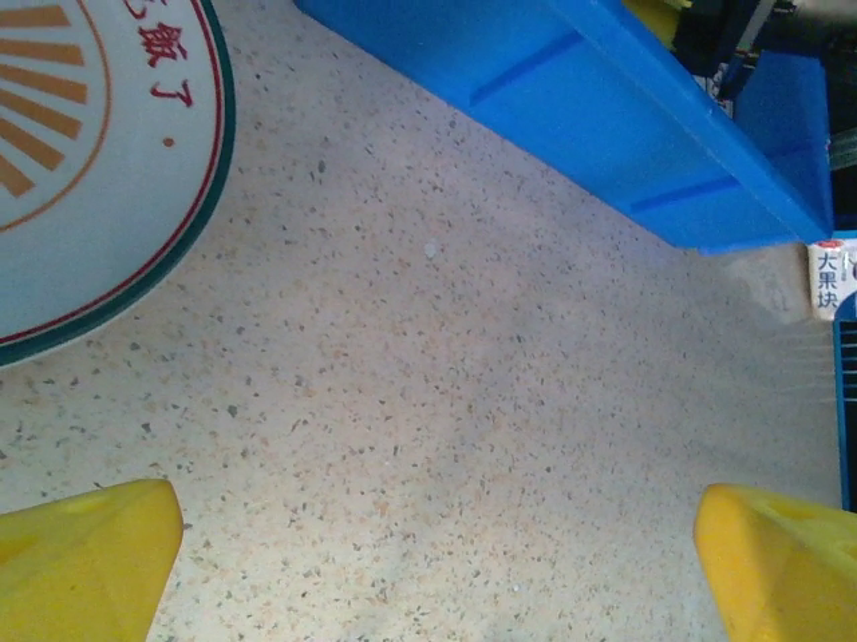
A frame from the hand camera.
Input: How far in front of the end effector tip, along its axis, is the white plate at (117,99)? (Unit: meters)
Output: 0.111 m
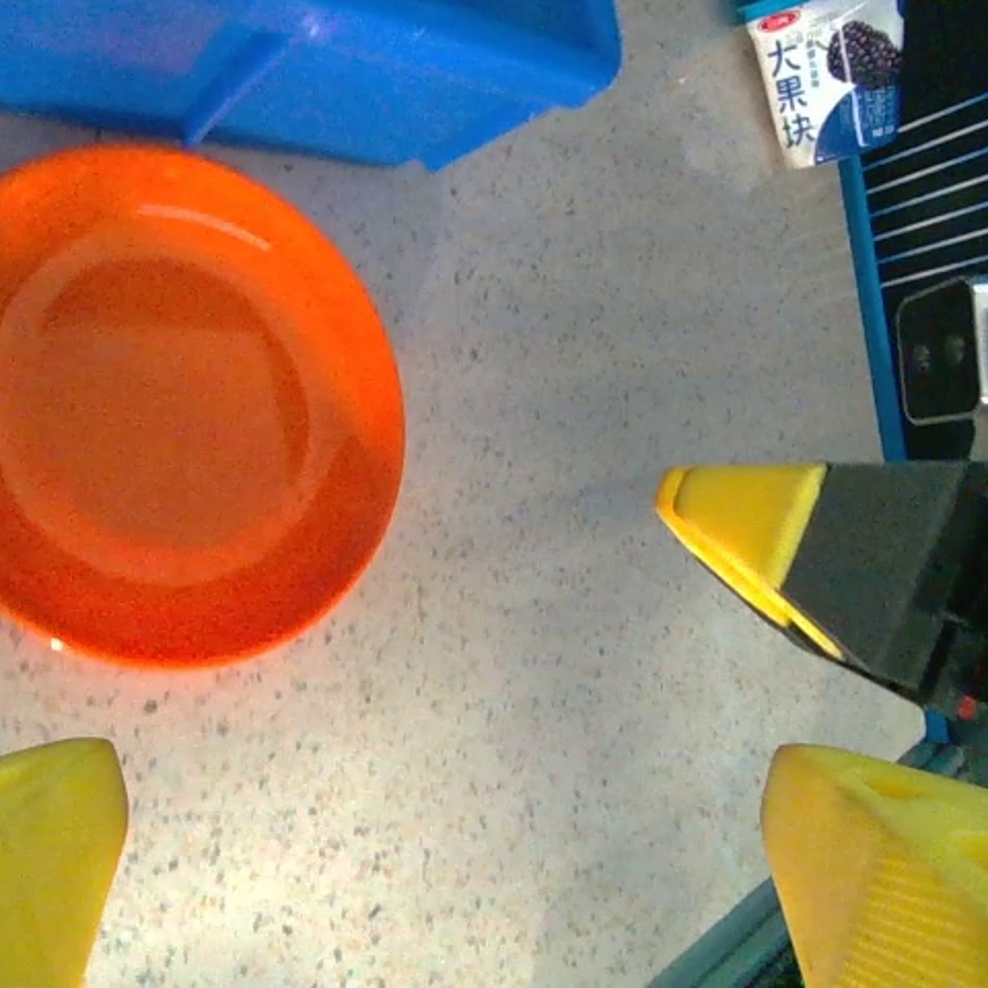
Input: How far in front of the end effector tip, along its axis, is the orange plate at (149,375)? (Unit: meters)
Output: 0.159 m
